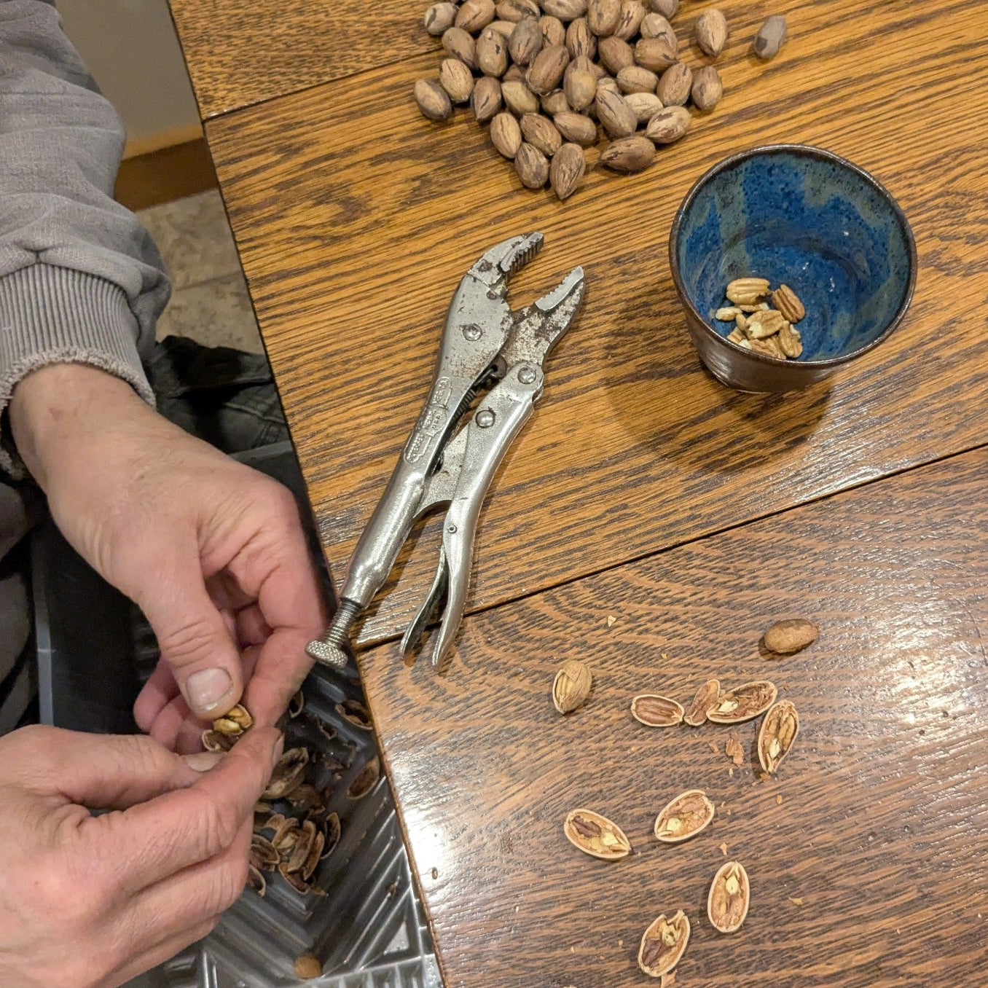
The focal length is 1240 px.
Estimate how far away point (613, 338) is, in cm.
60.5
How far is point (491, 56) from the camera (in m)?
0.642
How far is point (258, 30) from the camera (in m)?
0.669
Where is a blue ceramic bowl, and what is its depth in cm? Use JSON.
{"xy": [796, 251], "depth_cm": 61.2}
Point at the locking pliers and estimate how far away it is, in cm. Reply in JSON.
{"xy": [466, 452], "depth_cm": 57.3}
